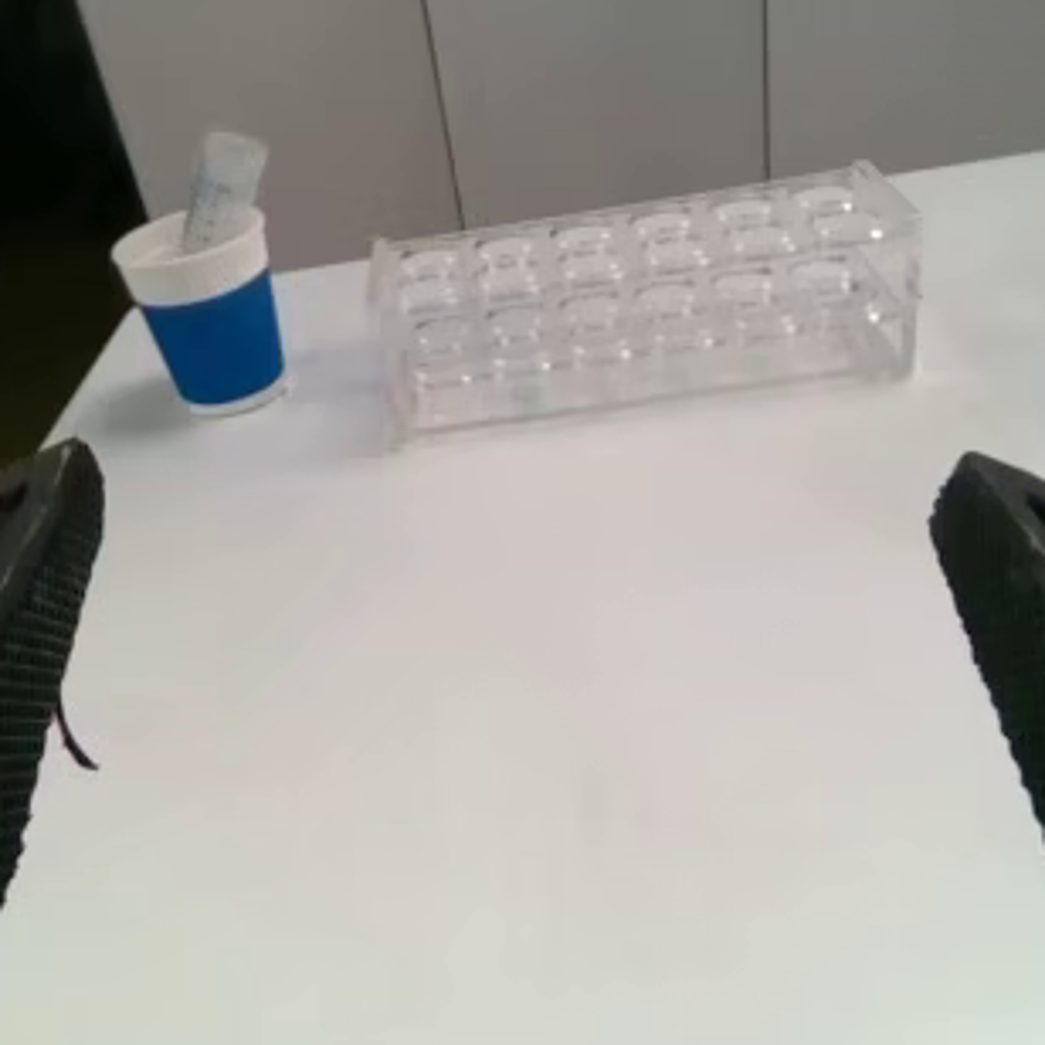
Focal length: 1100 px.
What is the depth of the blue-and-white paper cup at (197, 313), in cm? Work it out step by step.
Real size ~ 6.4 cm
Endpoints: (146, 321), (274, 303)
Apparent size = sqrt((274 - 146)**2 + (321 - 303)**2) = 129 px
Distance = focal length * real size / apparent size = 1100 * 6.4 / 129 = 54.6 cm
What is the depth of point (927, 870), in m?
0.29
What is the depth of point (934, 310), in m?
0.53
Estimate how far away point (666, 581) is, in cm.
40.5
